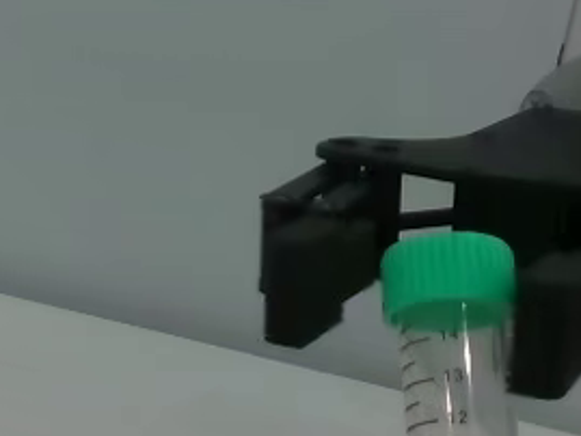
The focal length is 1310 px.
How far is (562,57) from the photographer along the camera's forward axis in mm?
763

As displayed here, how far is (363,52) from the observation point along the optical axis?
77.4 centimetres

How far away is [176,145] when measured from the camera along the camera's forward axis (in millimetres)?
798

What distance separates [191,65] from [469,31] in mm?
164

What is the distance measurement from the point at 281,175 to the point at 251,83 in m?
0.059

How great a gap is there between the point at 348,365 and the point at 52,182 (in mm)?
218

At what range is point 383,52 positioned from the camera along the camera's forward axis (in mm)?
773

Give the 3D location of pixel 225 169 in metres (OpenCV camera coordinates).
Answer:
(-0.039, -0.030, 0.798)

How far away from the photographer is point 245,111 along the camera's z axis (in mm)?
788

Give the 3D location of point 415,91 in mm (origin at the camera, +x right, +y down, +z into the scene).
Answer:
(73, -74, 776)

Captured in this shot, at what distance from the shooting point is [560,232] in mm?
266

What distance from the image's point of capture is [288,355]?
32.68 inches

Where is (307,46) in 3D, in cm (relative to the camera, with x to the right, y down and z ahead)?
(1.0, -10.1, 77.6)

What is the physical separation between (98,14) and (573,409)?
0.370 m

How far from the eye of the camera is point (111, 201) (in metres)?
0.810

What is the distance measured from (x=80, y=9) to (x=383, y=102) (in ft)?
0.623

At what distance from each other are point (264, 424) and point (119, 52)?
0.241 meters

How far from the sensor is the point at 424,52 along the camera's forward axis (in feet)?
2.529
